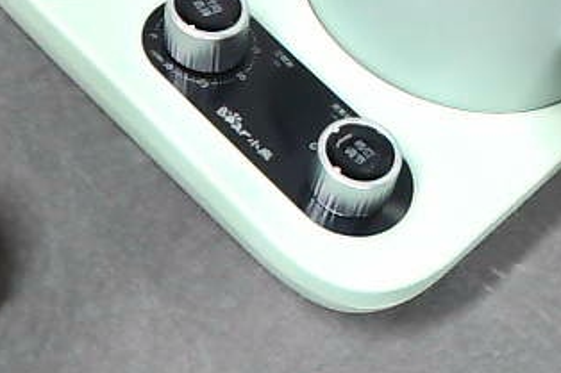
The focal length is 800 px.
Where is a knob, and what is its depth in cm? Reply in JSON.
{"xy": [208, 11], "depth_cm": 31.4}
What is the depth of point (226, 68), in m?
0.325
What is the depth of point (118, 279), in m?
0.340
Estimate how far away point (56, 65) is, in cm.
38.2
